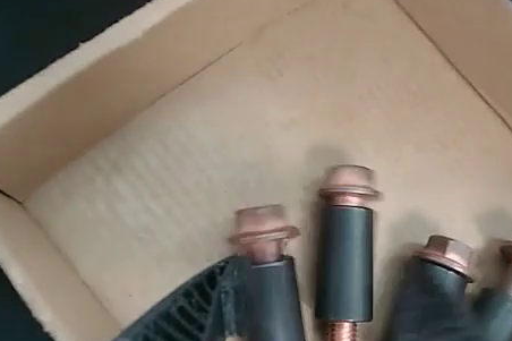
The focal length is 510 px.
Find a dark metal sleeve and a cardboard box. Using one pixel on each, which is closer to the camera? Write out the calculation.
Dark metal sleeve: at (344, 286), depth ≈ 16.0 cm
Cardboard box: at (334, 42), depth ≈ 19.6 cm
Compare the depths: 16.0 < 19.6
Closer: dark metal sleeve
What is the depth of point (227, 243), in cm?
17.4
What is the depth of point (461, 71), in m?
0.200
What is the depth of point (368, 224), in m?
0.166
